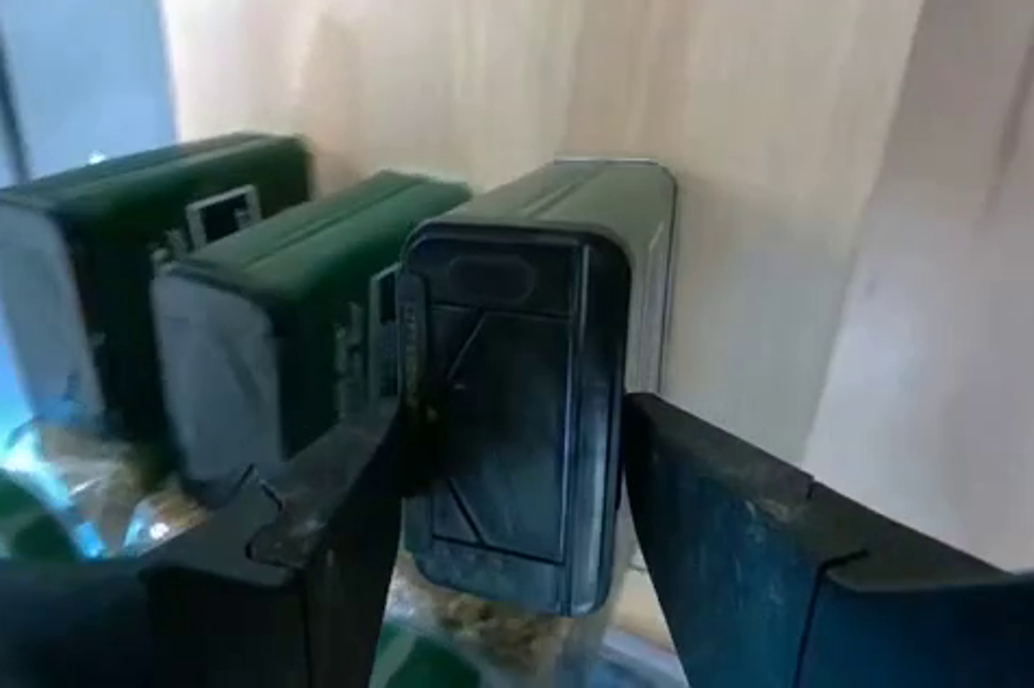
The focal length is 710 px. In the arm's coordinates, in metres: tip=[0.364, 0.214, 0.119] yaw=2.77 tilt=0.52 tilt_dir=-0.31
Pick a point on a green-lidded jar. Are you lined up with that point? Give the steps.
Green-lidded jar: at (526, 372)
Spot straight below the gripper: (520, 425)
Gap right in the picture ≈ 0.005 m
Gap up in the picture ≈ 0.015 m
Picture right, in the arm's axes = (cos(yaw), sin(yaw)) = (cos(2.77), sin(2.77)) = (-0.932, 0.363)
Picture up, in the arm's axes = (-sin(yaw), cos(yaw)) = (-0.363, -0.932)
Move = gap right × picture right + gap up × picture up = 0.005 × (-0.932, 0.363) + 0.015 × (-0.363, -0.932) = (-0.010, -0.012) m
New position = tip + move = (0.364, 0.214) + (-0.010, -0.012) = (0.354, 0.202) m
Distance to move = √((-0.010)² + (-0.012)²) = 0.016 m
Lined up (within 0.02 m)? 0.016 < 0.02, so yes
